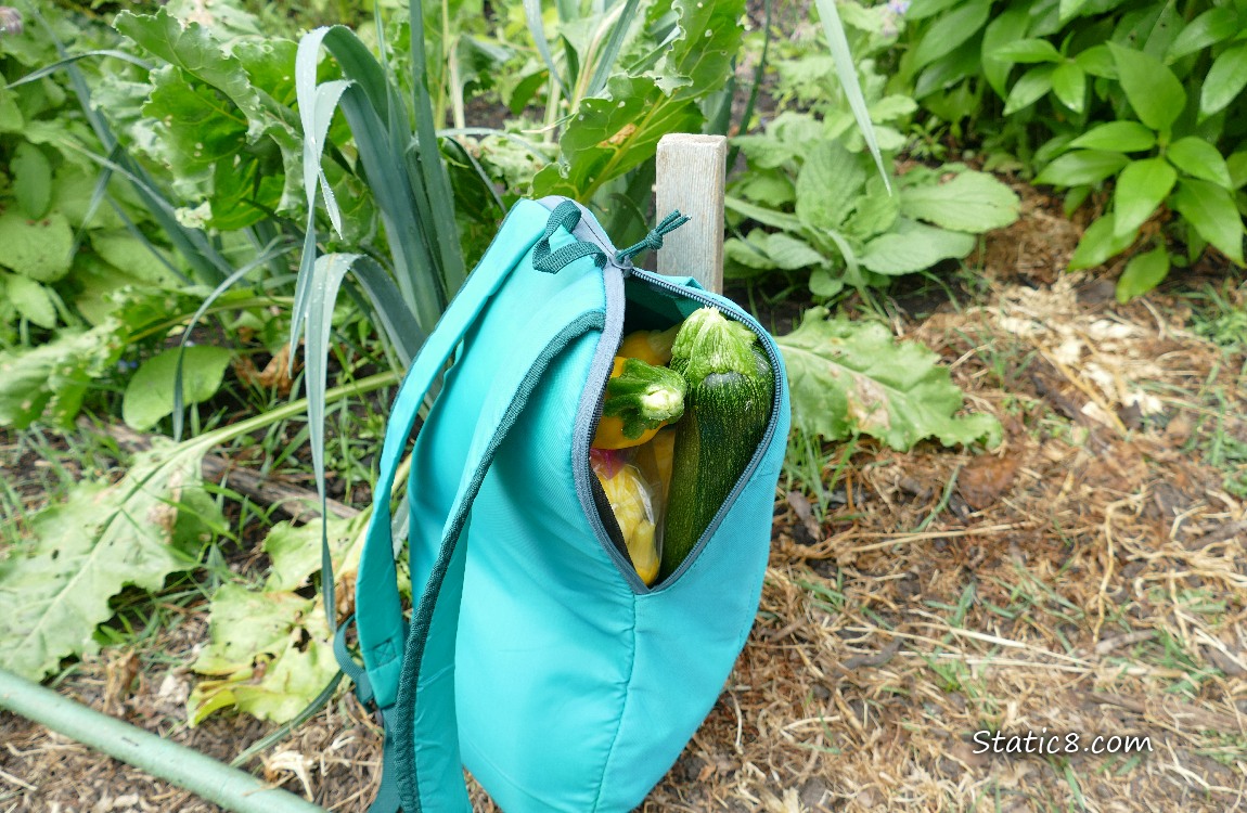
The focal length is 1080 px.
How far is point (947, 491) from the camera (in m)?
1.094
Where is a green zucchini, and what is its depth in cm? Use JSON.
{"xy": [714, 425], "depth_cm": 63.9}
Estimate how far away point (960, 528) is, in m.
1.075
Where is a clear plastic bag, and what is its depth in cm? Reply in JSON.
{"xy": [637, 498], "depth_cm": 68.5}
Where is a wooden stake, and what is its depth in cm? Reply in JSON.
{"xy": [695, 201], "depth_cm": 82.3}
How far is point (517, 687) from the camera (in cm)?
70.7
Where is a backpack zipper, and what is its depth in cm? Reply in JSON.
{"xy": [583, 465], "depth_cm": 59.0}
